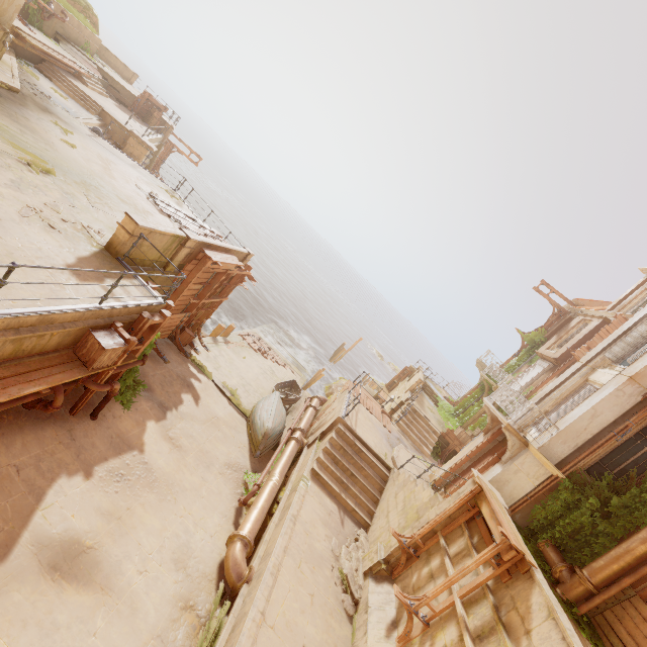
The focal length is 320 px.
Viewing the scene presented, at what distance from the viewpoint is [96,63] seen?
2317 centimetres

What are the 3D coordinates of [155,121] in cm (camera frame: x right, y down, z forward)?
(-1447, -1734, 2781)

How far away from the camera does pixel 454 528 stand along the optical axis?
27.6ft

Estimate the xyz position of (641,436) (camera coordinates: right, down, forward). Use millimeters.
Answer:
(10665, 3781, 10852)

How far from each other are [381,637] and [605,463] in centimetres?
946

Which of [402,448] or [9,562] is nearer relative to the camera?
[9,562]

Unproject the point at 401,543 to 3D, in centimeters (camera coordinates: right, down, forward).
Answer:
(209, 586, 862)

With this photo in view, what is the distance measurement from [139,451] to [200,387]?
4.85 metres

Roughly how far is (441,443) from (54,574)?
19.1 metres

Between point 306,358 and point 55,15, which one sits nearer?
point 55,15

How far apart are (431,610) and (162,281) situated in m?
12.0

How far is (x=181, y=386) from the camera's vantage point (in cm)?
1266

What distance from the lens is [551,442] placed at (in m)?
11.4

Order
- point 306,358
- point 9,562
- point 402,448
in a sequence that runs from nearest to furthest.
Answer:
point 9,562, point 402,448, point 306,358

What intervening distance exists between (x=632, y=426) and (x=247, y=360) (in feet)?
62.0

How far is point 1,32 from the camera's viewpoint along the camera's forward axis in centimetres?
1278

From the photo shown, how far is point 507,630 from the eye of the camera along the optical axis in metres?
5.75

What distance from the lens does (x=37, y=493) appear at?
20.3ft

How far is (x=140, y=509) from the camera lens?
25.3ft

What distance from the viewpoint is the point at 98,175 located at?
12398 millimetres

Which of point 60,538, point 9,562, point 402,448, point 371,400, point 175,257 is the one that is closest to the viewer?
point 9,562

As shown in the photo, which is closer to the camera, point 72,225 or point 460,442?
point 72,225

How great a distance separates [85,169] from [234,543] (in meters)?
13.5
